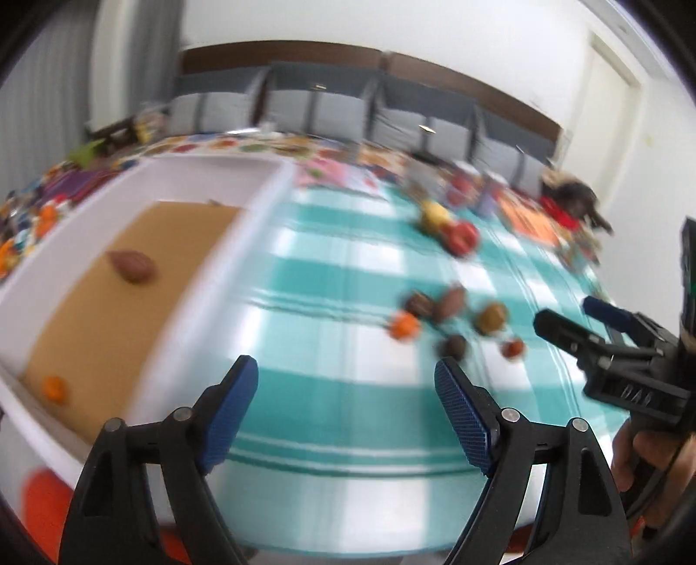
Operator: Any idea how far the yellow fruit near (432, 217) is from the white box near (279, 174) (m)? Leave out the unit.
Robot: 0.278
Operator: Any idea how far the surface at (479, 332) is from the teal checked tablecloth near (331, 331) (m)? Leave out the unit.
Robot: 0.201
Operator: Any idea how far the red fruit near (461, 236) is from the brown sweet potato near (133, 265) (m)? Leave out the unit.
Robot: 0.512
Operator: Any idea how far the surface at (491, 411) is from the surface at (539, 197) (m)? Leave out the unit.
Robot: 1.778
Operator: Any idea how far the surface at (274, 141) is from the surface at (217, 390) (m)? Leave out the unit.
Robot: 1.254
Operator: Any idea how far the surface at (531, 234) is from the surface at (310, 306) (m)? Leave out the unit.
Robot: 0.637
